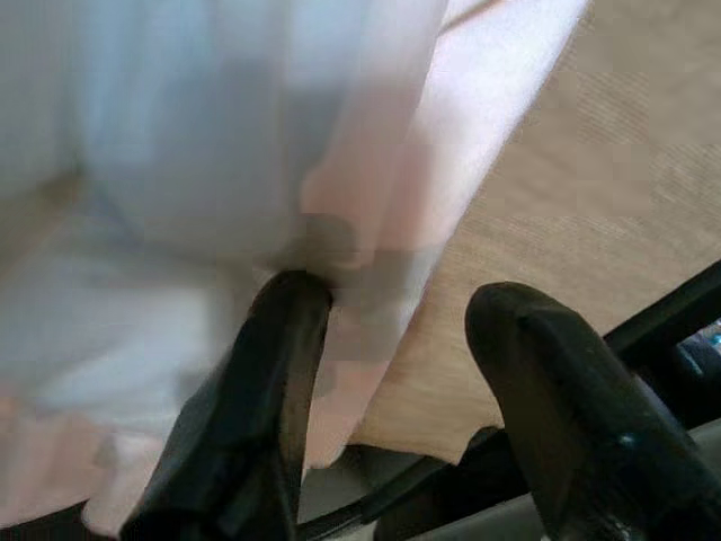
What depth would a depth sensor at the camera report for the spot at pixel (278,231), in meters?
~0.084 meters
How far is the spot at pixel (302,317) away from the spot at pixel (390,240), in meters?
~0.025 meters
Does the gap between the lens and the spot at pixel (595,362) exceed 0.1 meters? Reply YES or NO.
NO
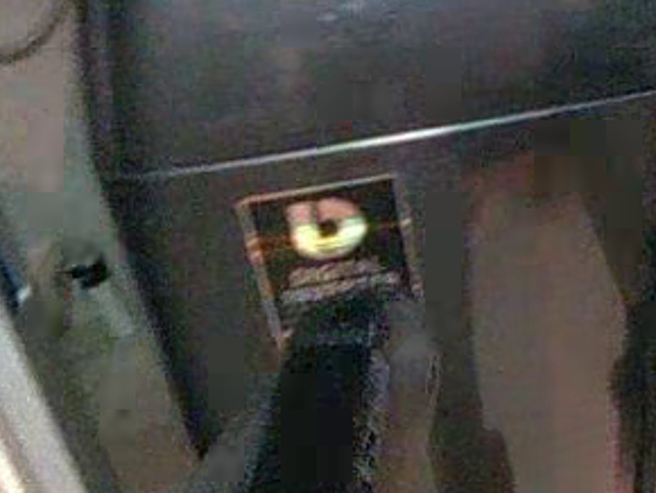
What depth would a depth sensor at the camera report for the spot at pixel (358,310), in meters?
~0.086 meters
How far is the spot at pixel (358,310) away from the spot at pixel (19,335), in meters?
~0.206 meters
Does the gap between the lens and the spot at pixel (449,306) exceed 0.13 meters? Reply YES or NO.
YES
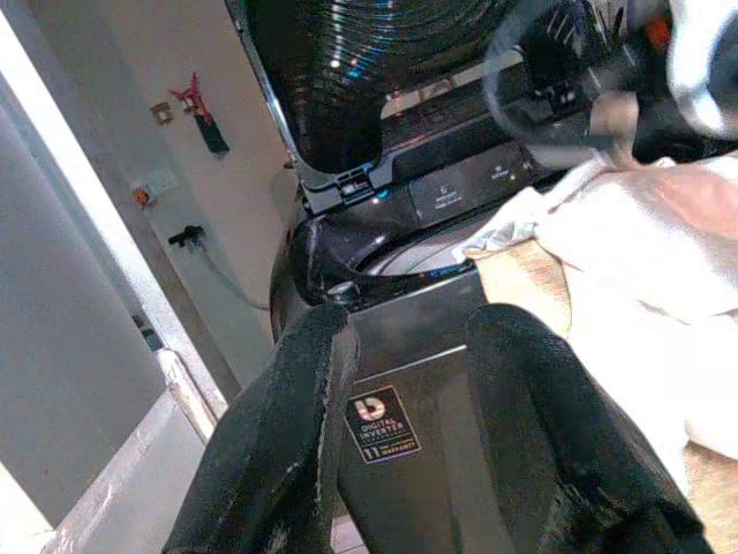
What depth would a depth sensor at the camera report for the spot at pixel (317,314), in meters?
~0.087 meters
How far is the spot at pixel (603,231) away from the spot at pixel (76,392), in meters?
~0.328 meters
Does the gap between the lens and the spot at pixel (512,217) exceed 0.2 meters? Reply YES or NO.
YES
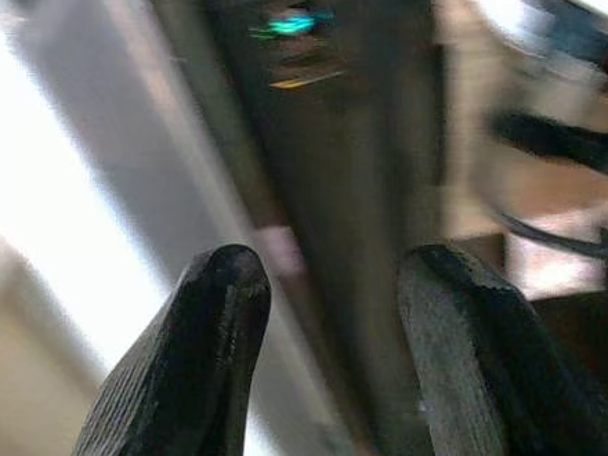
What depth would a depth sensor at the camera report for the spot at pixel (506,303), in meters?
~0.073 meters
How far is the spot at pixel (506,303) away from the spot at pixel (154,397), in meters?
~0.045 meters
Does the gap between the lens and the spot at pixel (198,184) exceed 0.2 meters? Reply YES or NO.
YES
